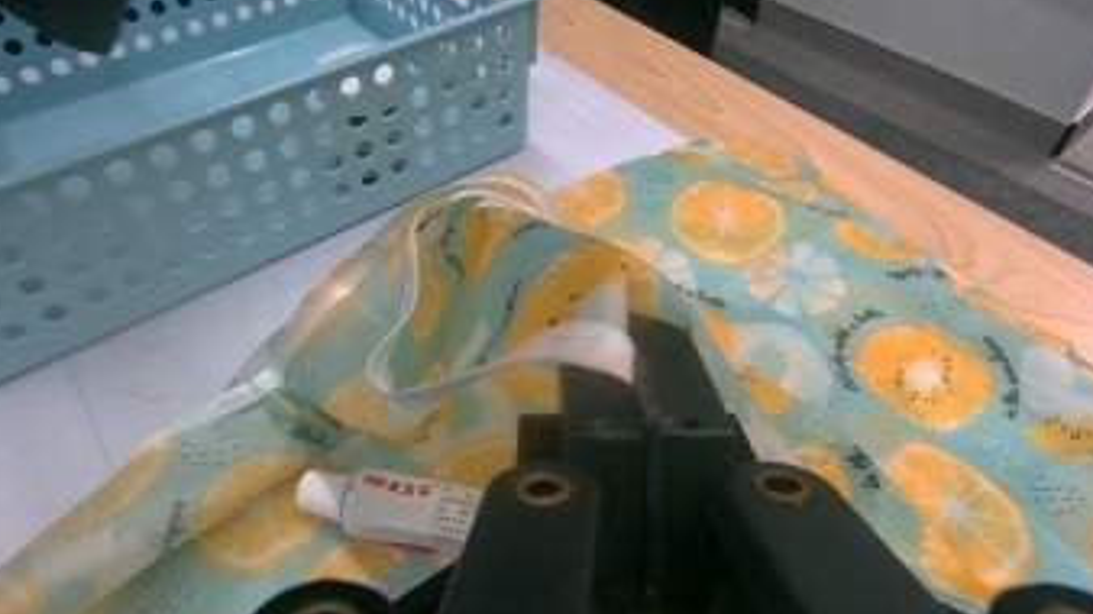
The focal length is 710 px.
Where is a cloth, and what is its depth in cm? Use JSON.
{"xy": [1026, 476], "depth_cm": 23.8}
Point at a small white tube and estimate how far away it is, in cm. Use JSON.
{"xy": [392, 505], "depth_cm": 21.5}
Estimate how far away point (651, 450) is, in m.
0.083
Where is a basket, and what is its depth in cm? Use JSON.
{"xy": [92, 182], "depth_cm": 23.7}
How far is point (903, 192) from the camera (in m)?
0.374
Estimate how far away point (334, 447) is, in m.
0.226
